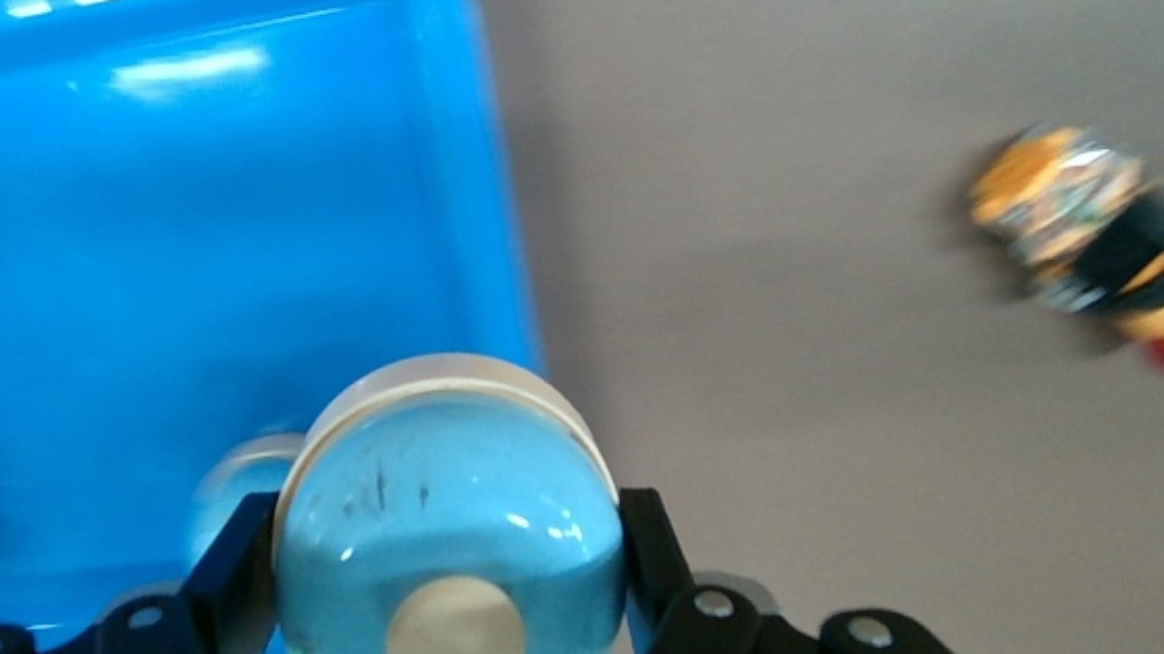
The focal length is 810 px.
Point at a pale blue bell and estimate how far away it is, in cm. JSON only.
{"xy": [450, 549], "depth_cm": 11.9}
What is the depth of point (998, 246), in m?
0.25
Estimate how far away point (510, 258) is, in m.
0.24
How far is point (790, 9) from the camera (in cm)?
24.3
